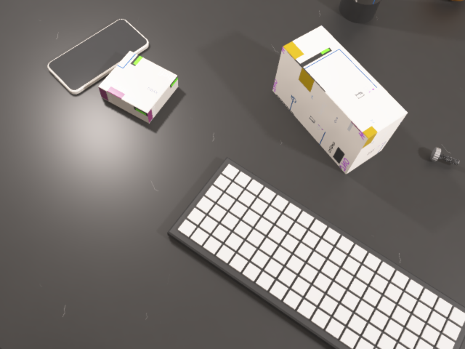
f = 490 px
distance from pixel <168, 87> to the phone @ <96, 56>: 12.7 centimeters
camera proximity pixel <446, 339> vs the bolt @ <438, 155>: pixel <446, 339>
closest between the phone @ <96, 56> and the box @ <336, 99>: the box
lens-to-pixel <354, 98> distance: 60.1 centimeters
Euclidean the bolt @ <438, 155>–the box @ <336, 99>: 18.1 centimeters
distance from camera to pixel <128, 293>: 57.7 centimeters
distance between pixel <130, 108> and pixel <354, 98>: 29.9 centimeters
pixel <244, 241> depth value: 59.9 centimeters
